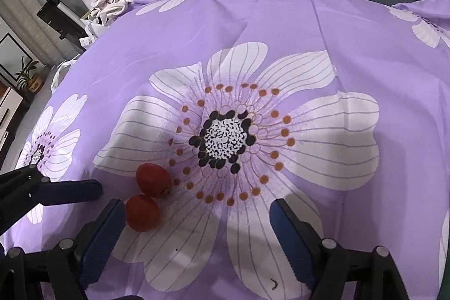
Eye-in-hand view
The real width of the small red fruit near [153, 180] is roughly 28 mm.
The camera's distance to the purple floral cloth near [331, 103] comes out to 126 mm.
